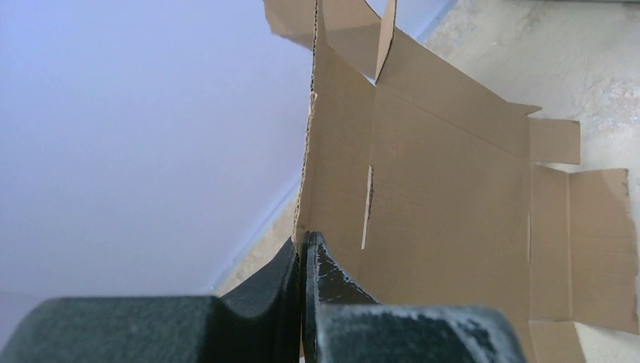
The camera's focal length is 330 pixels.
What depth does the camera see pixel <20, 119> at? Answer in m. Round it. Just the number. 0.43
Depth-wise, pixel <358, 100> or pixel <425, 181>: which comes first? pixel <358, 100>
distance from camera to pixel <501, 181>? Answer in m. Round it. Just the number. 0.31
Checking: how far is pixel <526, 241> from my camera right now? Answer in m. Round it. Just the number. 0.33
